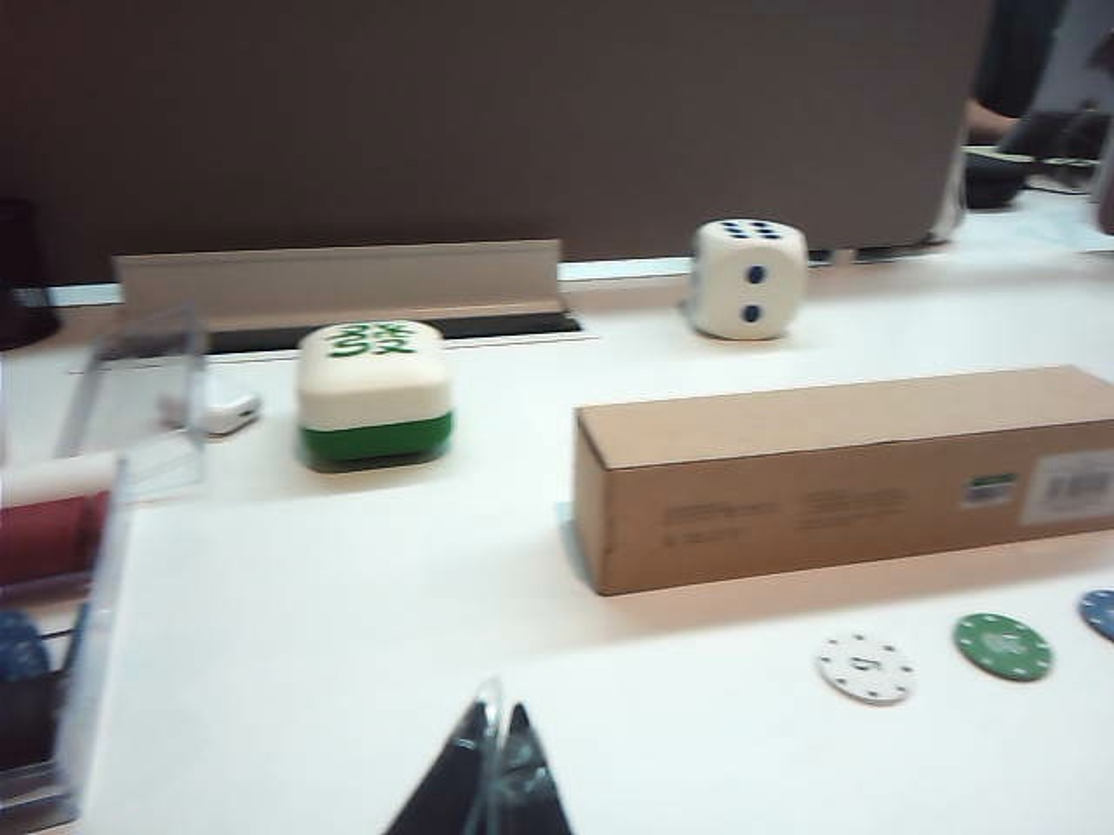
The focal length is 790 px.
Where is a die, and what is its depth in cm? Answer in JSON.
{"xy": [749, 261], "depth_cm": 61.6}
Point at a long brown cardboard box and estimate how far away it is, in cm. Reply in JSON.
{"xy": [733, 486], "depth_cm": 35.0}
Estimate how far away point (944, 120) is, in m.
0.78
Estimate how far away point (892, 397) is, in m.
0.40
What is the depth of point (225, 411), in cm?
48.1
